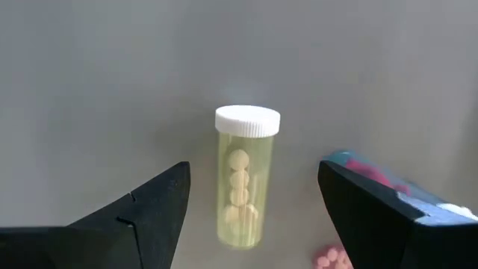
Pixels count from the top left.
Q1. Camera distance of the yellow-green medicine bottle at (243,183)? Use cm. A rough figure will do. Tell me briefly.
A1. Approximately 11 centimetres.

